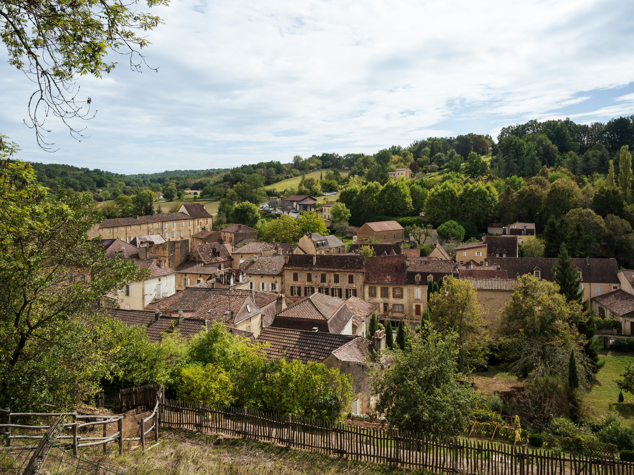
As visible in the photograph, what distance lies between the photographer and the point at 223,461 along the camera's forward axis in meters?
11.7

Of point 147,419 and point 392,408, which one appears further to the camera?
point 392,408

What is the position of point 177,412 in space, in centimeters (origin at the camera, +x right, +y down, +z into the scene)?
(-520, 656, 1502)

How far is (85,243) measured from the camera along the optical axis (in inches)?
520

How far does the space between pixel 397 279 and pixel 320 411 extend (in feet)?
106

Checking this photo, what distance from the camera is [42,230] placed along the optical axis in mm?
10527

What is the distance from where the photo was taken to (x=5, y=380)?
11611 millimetres

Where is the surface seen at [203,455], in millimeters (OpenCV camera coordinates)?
(-3374, 6513, 12009)

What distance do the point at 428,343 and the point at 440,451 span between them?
5.45m

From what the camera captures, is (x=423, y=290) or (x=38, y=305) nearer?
(x=38, y=305)

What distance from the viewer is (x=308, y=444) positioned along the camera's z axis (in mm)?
13269

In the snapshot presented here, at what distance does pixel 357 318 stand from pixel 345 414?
19.1 metres

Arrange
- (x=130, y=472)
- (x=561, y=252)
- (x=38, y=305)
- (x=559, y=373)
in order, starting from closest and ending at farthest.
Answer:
1. (x=130, y=472)
2. (x=38, y=305)
3. (x=559, y=373)
4. (x=561, y=252)

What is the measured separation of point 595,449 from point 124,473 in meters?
21.1

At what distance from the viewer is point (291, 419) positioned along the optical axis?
1363cm

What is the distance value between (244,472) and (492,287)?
3716 cm

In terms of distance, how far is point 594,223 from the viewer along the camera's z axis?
6668 cm

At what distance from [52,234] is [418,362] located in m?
14.2

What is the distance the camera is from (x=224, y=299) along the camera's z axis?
96.4ft

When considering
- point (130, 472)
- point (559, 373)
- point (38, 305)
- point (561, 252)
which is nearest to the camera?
point (130, 472)

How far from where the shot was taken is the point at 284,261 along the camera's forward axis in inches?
1996

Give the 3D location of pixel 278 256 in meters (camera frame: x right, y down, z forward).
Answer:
(-5.00, 2.50, 52.26)

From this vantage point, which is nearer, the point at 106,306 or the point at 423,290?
the point at 106,306
